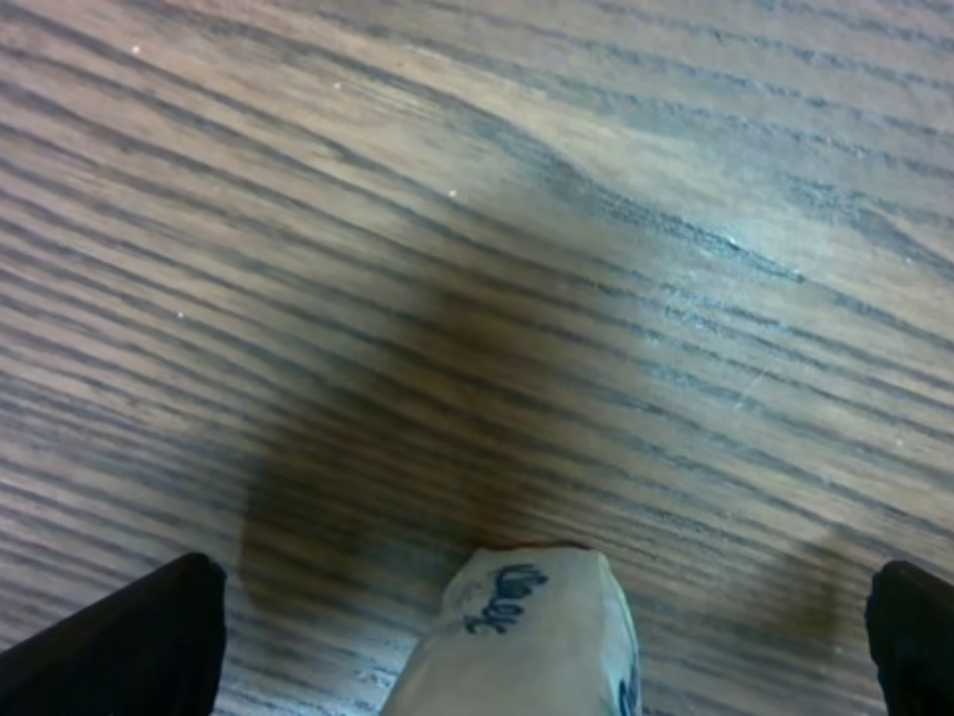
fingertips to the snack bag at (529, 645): 1.6cm
